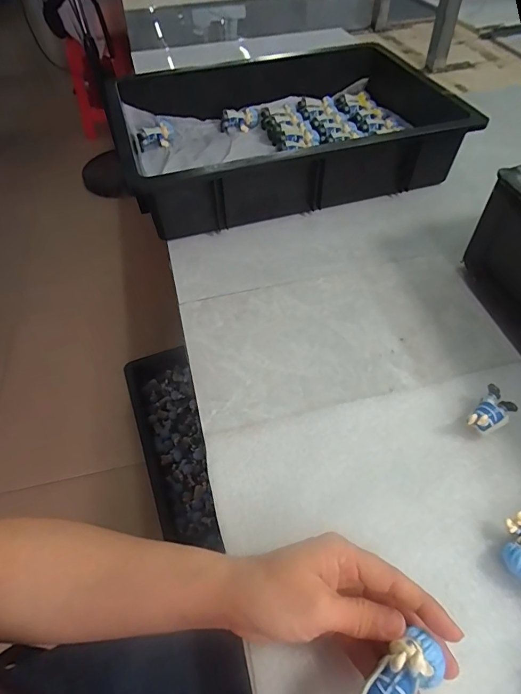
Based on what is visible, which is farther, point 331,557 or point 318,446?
point 318,446

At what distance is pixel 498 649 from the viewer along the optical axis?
10.39 inches

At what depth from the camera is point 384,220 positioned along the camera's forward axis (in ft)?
1.80

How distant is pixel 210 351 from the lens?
42.1cm

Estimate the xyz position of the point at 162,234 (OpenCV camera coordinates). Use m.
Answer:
(-0.124, -0.142, 0.527)

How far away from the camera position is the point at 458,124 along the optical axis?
525 mm

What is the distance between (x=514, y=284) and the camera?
15.85 inches

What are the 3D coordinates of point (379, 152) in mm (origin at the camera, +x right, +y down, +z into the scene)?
(144, -237, 510)

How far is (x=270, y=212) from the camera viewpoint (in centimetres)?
54.5

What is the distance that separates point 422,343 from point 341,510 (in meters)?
0.19

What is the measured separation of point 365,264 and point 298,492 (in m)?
0.29

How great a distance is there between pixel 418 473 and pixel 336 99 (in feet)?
2.10

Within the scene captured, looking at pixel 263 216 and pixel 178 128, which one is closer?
pixel 263 216

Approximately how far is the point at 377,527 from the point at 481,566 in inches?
2.89

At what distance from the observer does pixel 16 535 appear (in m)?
0.29

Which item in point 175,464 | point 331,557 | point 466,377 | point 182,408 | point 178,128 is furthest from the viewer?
point 182,408

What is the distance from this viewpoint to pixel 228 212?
52.4cm

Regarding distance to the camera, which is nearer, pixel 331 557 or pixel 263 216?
pixel 331 557

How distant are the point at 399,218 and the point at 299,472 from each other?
37.9cm

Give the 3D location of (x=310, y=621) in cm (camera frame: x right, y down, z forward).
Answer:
(2.7, 14.9, 22.7)

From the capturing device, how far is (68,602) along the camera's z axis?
10.53 inches

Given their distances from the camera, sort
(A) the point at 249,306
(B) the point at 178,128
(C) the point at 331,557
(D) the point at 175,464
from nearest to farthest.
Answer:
(C) the point at 331,557 → (A) the point at 249,306 → (B) the point at 178,128 → (D) the point at 175,464
